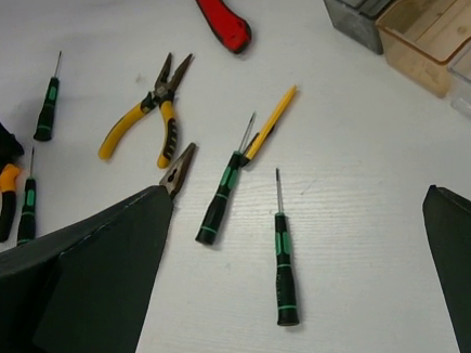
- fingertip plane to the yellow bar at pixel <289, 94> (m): 0.248
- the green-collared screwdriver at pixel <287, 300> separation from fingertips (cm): 23.6
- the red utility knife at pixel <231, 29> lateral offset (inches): left by 3.0
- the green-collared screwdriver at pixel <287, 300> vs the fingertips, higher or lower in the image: lower
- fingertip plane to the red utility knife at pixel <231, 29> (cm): 33.9
